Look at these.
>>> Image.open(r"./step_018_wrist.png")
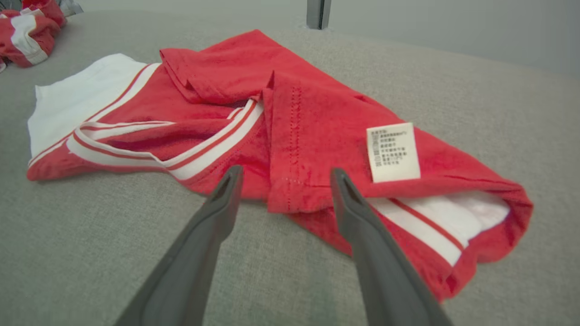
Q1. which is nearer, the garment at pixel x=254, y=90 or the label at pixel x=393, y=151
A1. label

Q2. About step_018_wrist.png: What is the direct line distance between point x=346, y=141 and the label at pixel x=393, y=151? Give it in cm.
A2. 2.8

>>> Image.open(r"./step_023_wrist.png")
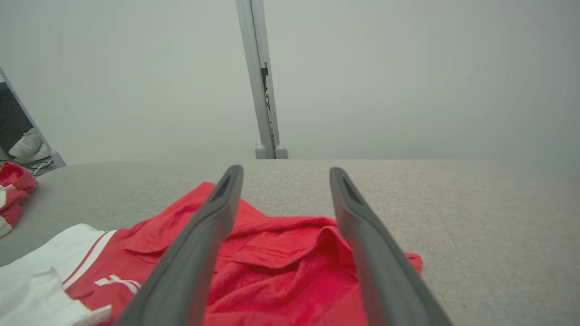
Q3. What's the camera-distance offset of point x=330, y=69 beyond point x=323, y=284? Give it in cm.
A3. 39.0

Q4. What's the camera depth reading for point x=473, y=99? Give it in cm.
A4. 55.0

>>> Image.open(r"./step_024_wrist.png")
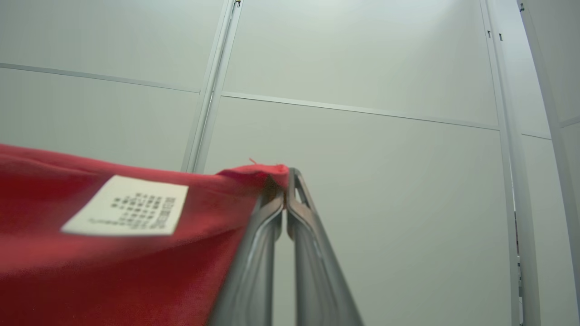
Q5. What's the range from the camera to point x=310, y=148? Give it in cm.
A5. 72.5

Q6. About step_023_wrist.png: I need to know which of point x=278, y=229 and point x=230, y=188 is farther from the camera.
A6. point x=278, y=229

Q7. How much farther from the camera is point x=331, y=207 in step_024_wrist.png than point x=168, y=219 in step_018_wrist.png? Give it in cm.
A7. 53.1

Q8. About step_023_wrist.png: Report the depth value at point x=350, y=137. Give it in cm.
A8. 67.0

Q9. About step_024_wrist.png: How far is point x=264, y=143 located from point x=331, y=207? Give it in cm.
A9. 29.5

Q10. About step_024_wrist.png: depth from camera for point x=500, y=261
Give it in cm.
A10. 66.2

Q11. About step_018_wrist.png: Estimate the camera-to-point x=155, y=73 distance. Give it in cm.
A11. 23.1

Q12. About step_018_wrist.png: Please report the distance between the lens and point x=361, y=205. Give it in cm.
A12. 8.4

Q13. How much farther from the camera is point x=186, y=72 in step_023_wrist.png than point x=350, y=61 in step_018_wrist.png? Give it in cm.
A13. 38.2

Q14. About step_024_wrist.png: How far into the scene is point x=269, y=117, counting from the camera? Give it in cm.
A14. 74.4

